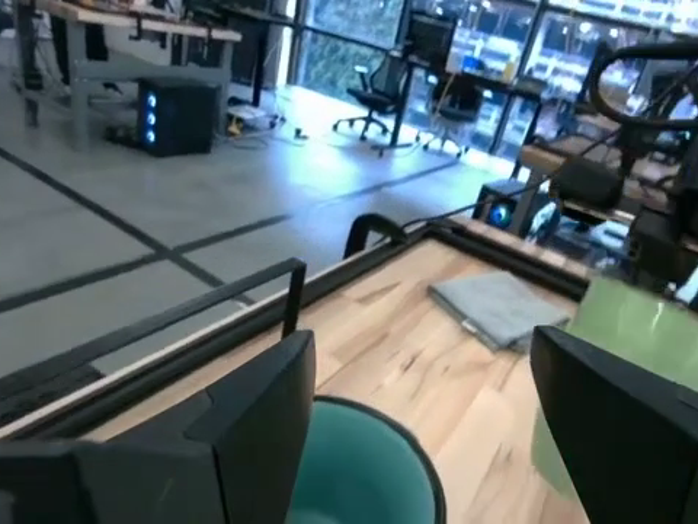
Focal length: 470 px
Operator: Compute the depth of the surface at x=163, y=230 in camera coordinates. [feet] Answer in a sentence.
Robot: From the lens, the surface at x=163, y=230 is about 8.1 ft away.
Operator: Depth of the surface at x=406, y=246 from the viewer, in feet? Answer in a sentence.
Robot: The range from the camera to the surface at x=406, y=246 is 2.6 ft.
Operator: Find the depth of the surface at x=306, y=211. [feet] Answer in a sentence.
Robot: Measured from the camera, the surface at x=306, y=211 is 10.0 ft away.
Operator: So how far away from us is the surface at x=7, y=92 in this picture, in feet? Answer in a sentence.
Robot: From where the picture was taken, the surface at x=7, y=92 is about 12.7 ft away.
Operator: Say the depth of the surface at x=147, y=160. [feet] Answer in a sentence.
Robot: In this image, the depth of the surface at x=147, y=160 is roughly 10.6 ft.
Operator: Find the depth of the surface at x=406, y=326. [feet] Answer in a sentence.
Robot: The distance between the camera and the surface at x=406, y=326 comes out to 2.0 ft.
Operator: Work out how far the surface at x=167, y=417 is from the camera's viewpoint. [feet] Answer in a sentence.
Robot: From the lens, the surface at x=167, y=417 is about 0.2 ft away.
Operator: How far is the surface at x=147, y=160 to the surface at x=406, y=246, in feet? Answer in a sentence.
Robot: The direct distance between the surface at x=147, y=160 and the surface at x=406, y=246 works out to 9.5 ft.
